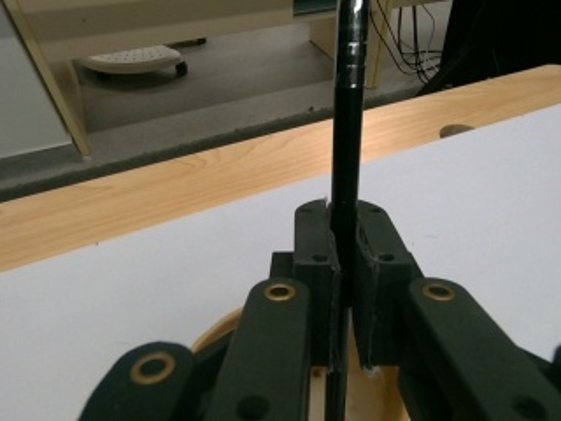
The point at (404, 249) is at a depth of 8.3 cm.
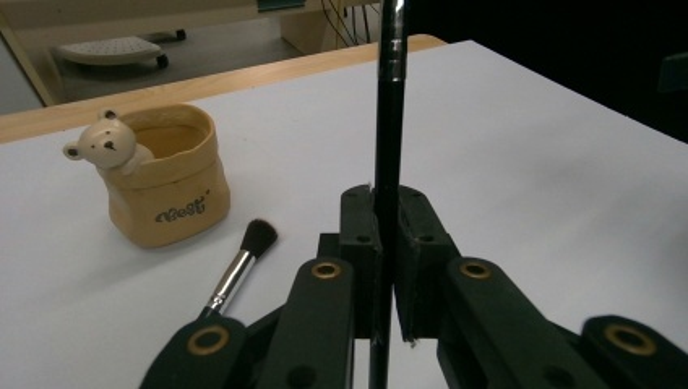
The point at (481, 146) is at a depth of 38.1 cm.
